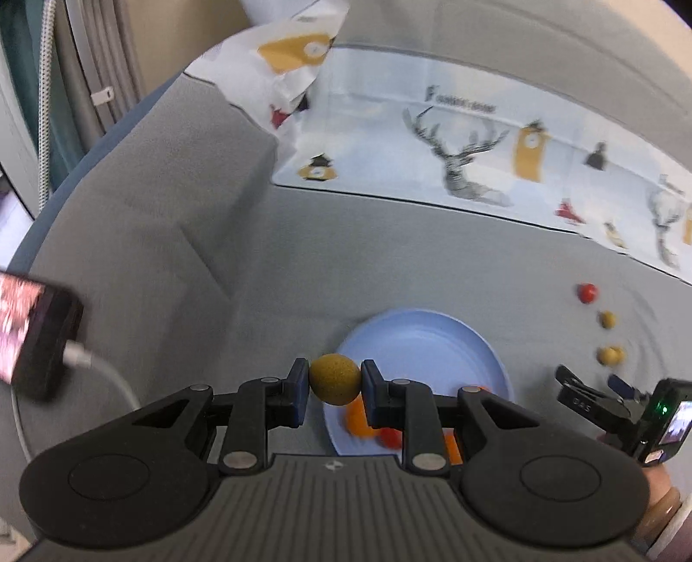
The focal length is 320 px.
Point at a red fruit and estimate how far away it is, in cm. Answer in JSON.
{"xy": [587, 291], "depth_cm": 37.8}
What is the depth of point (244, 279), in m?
0.354
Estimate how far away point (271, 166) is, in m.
0.396
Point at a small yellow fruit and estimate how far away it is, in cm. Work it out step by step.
Pixel: (335, 375)
Endpoints: (335, 353), (335, 405)
Apparent span = 405 − 353 = 52 px
Real span ≈ 2.2 cm
Depth = focal length × real span ÷ apparent span = 320 × 2.2 ÷ 52 = 13.5 cm
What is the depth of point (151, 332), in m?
0.198
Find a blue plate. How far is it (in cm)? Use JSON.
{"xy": [431, 348], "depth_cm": 32.8}
